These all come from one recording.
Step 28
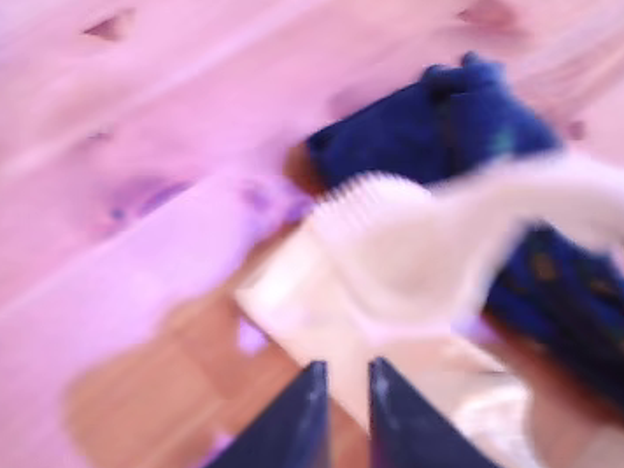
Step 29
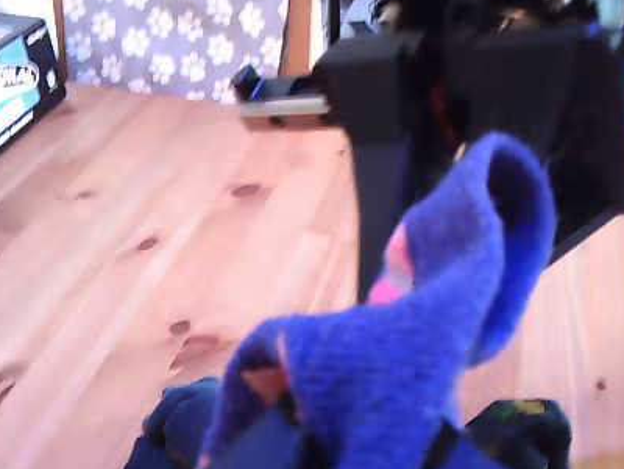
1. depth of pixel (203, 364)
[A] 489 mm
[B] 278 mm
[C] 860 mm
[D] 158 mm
A
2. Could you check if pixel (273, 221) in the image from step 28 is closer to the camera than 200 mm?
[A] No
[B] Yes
A
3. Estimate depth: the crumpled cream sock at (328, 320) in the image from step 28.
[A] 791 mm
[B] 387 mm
B
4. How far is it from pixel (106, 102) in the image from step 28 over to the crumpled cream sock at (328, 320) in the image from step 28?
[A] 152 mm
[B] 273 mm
A
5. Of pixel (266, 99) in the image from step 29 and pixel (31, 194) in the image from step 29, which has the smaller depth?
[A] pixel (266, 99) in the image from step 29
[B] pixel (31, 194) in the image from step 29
A
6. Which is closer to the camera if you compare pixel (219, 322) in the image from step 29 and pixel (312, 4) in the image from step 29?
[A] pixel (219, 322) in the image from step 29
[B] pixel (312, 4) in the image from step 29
A
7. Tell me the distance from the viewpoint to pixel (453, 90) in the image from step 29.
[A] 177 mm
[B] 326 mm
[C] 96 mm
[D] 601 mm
A
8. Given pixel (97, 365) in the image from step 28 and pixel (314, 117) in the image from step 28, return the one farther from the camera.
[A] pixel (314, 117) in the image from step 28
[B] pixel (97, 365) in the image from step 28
A
